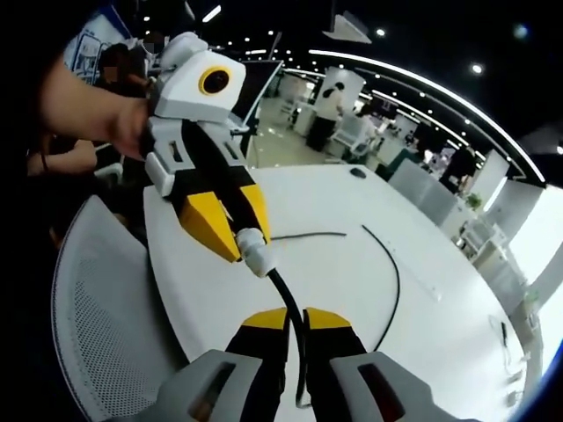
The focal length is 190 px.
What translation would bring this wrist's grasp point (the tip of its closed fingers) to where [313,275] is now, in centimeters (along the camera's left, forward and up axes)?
(-4.6, 25.0, -5.7)

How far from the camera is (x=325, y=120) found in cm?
313.6

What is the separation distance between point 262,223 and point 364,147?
3.220 metres

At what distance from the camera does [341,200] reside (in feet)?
2.179

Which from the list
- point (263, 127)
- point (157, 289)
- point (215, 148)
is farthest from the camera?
point (263, 127)

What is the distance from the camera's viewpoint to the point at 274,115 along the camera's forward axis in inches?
169.92

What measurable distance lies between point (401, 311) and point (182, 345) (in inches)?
18.10

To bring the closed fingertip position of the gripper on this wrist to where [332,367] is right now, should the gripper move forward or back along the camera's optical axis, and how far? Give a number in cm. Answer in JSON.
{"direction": "back", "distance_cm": 7.9}

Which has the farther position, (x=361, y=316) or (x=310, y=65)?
(x=310, y=65)

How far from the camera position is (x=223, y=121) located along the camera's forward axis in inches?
6.40

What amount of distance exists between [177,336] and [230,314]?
0.322ft

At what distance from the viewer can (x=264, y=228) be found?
13.7 cm

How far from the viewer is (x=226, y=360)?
0.049 m

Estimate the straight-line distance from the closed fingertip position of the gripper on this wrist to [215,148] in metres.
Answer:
0.141

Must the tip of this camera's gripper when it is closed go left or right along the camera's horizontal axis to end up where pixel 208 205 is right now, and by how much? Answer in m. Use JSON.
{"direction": "left", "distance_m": 0.056}

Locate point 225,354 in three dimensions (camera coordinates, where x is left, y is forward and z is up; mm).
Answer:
(23, 52, -50)

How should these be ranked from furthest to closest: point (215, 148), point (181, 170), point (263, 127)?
point (263, 127) → point (215, 148) → point (181, 170)

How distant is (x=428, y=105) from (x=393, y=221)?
19.559 feet

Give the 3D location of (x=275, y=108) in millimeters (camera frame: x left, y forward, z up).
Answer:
(374, 4411, 2988)

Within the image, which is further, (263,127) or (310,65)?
(310,65)

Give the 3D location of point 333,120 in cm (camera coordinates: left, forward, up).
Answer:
(-83.0, 308.7, 183.9)

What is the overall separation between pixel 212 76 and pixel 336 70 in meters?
6.124

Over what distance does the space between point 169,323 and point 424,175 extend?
1.313 metres

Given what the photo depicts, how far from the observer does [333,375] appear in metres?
0.044

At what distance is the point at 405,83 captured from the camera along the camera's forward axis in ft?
11.256

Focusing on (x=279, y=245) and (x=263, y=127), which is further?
(x=263, y=127)

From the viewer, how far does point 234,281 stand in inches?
12.27
